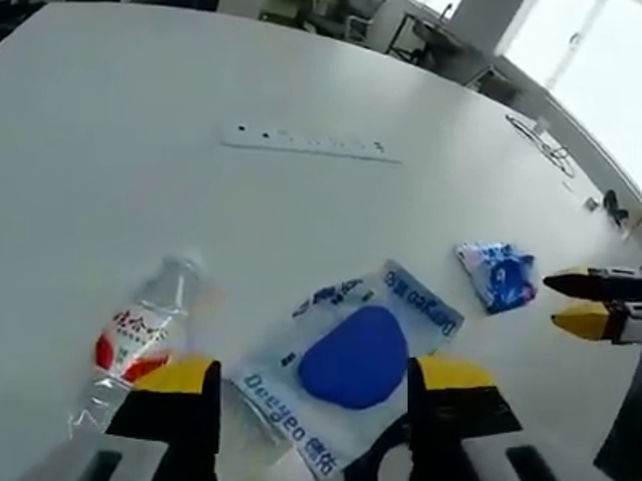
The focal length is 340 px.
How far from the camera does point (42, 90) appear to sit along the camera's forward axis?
314 millimetres

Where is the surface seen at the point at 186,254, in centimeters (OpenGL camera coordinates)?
(-11.5, -1.3, -27.6)

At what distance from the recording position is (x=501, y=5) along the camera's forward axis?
2.02 meters

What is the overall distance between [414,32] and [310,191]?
114.53 inches

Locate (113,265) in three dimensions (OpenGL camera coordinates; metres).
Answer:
(-0.169, -0.023, -0.238)

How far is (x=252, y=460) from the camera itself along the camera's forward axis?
7.60 inches

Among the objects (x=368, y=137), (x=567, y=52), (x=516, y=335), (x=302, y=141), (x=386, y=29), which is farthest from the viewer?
(x=386, y=29)

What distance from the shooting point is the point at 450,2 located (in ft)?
8.32

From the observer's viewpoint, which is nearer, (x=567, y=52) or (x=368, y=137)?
(x=368, y=137)

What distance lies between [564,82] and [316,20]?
2.23 metres

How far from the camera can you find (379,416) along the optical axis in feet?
0.78

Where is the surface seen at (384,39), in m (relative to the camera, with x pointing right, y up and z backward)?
(0.632, 1.945, -2.832)

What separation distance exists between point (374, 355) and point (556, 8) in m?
2.94

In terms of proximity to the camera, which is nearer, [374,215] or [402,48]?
[374,215]

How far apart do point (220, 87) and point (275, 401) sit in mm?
452

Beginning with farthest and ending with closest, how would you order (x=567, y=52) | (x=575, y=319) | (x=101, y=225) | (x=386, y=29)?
(x=386, y=29), (x=567, y=52), (x=101, y=225), (x=575, y=319)

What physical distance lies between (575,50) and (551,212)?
2054 millimetres

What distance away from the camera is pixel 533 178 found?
2.690 feet

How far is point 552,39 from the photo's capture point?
1787 millimetres

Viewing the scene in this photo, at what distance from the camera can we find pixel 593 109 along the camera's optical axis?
165.7cm

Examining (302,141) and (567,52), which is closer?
(302,141)

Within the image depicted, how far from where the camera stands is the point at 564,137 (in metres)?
1.86

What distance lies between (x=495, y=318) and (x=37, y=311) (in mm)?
474
